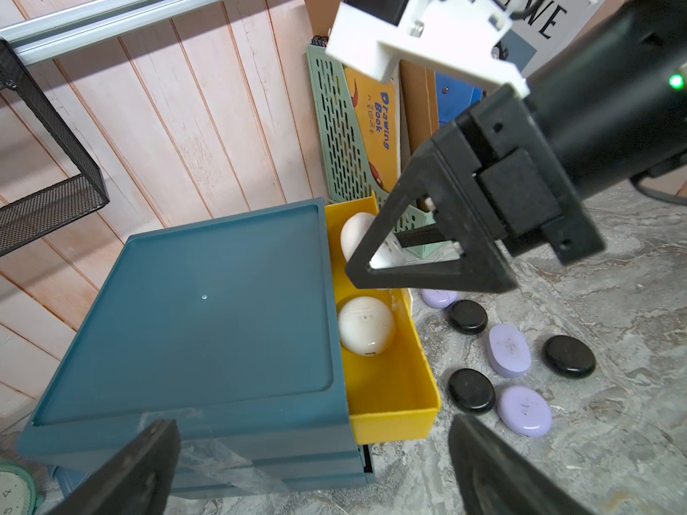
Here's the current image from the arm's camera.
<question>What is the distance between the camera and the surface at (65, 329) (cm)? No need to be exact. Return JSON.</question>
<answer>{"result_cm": 42}</answer>
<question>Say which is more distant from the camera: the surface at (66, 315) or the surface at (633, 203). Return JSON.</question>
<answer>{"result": "surface at (633, 203)"}</answer>
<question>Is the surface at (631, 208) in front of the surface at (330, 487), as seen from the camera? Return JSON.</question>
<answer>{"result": false}</answer>
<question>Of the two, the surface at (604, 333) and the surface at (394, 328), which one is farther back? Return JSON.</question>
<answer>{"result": "surface at (604, 333)"}</answer>
